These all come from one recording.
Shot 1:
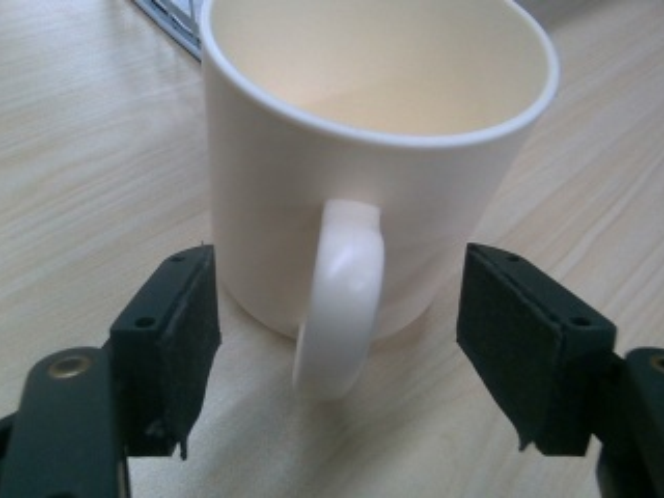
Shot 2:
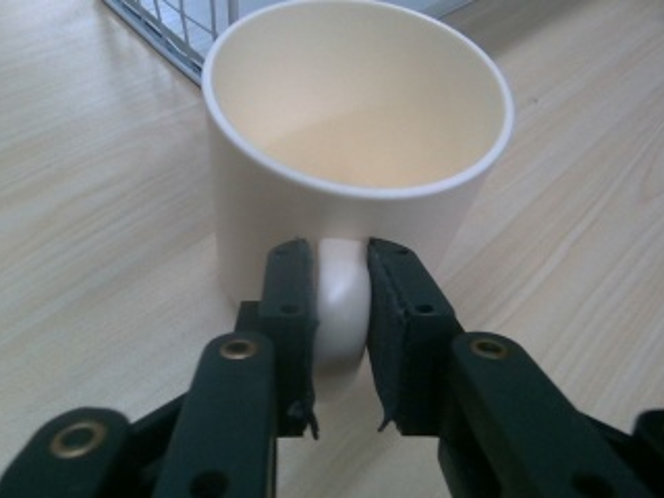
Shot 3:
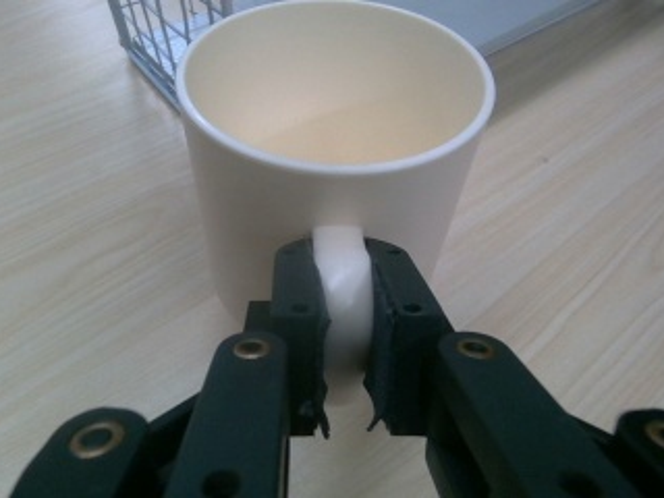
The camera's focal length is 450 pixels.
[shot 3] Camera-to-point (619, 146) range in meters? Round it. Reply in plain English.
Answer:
Estimated at 0.29 m.
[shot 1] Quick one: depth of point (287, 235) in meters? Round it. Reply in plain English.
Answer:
It's roughly 0.10 m from the lens.
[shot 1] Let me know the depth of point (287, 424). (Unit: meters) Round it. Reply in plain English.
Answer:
Looks like 0.13 m.
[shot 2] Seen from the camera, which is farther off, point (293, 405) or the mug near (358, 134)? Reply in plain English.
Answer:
The mug near (358, 134) is the more distant one.
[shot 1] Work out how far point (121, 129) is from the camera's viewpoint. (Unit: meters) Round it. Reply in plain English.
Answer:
It's 0.20 m away.
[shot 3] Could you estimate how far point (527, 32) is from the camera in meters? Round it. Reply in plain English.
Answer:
That's 0.35 m.
